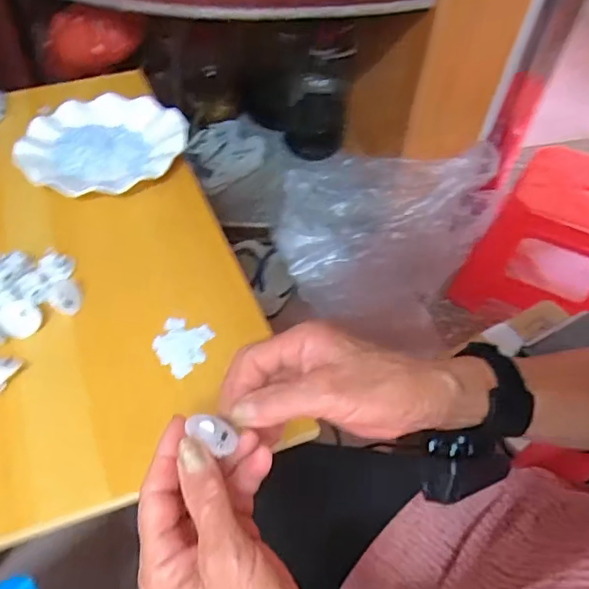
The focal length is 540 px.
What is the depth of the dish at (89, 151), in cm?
63.2
